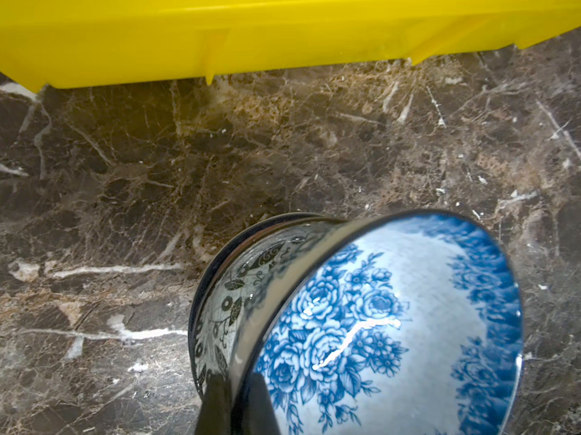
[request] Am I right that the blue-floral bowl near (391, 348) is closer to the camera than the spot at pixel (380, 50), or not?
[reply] Yes
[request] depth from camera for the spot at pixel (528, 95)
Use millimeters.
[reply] 302 millimeters
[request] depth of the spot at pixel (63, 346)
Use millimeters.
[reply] 172 millimeters
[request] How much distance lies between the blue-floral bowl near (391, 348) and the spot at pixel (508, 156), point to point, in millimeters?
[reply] 224 millimeters
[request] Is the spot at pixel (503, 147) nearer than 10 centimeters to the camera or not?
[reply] No
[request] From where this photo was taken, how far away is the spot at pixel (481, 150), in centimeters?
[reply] 28.7 centimeters
